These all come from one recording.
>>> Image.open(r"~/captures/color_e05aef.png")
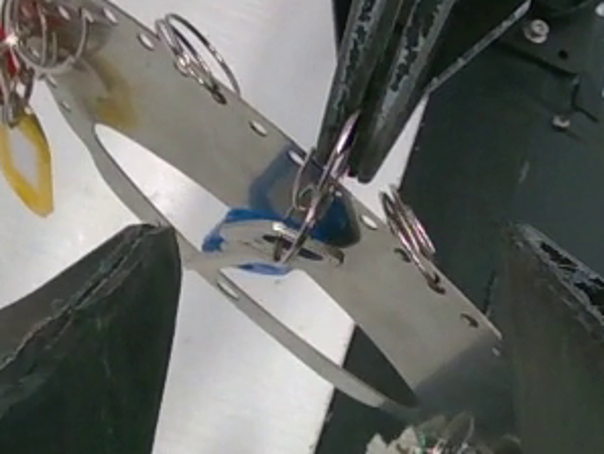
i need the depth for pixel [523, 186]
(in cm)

46.3 centimeters

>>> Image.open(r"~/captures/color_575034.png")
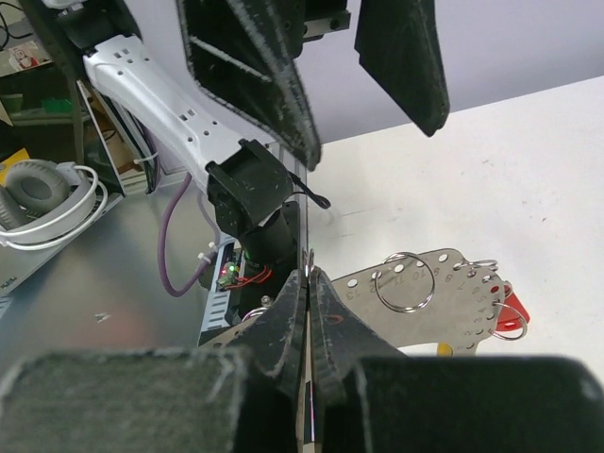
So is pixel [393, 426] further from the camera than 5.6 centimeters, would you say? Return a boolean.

False

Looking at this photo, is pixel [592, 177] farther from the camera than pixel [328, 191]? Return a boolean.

False

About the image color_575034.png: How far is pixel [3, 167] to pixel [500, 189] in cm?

269.3 centimeters

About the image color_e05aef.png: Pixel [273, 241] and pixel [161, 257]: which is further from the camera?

Pixel [273, 241]

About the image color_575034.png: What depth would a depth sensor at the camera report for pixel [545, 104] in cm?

61.4 centimeters

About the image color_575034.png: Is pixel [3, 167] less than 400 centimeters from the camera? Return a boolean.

True

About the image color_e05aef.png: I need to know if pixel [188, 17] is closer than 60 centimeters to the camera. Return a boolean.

True

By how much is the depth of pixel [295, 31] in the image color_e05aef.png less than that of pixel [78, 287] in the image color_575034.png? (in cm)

13.7 centimeters

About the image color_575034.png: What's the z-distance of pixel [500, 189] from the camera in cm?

49.8 centimeters

